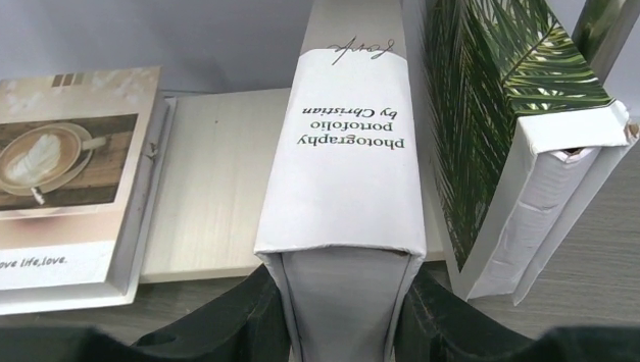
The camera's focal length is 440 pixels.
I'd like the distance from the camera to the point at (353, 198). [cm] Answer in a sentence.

The point at (353, 198) is at a depth of 11.1 cm.

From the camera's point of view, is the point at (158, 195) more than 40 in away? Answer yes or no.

no

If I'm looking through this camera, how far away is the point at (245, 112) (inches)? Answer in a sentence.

The depth of the point at (245, 112) is 17.3 in.

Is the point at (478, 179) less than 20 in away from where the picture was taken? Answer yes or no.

yes

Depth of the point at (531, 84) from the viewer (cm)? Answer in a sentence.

The camera sees the point at (531, 84) at a depth of 18.5 cm.

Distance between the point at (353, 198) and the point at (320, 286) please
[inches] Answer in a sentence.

The Euclidean distance from the point at (353, 198) to the point at (320, 286) measures 0.9 in.

